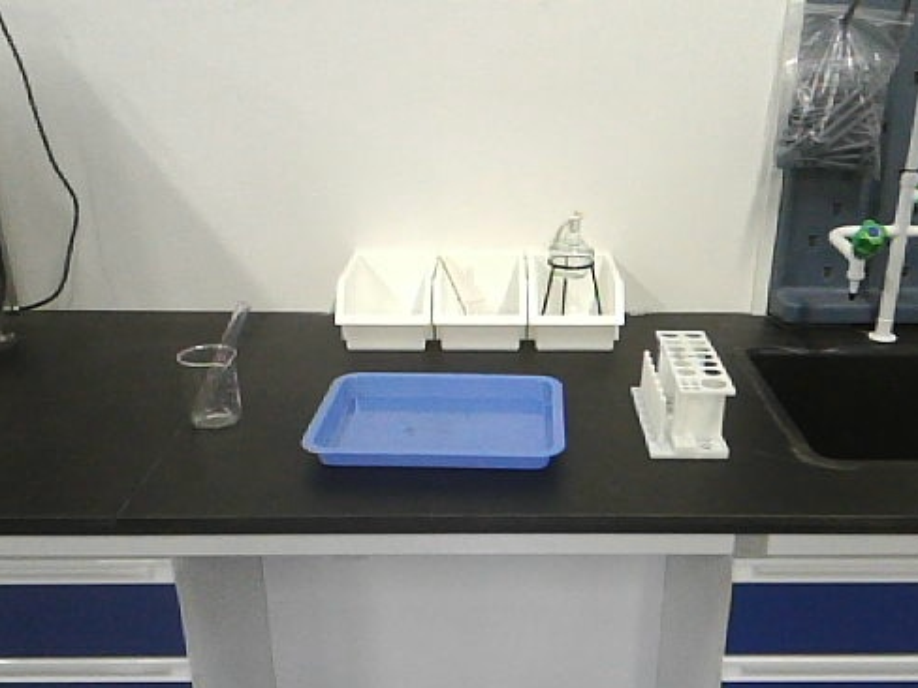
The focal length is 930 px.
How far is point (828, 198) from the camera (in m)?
1.630
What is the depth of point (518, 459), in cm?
115.0
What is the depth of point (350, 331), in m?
1.514
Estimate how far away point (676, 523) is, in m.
1.069
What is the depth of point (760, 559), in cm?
111.3
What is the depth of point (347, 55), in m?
1.546
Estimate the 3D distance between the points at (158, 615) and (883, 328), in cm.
123.8
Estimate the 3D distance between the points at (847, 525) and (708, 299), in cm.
72.3
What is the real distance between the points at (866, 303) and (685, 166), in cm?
39.8
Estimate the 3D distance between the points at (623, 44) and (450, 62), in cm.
29.2
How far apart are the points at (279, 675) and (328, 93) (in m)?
1.002
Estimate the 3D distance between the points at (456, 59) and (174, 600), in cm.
99.1
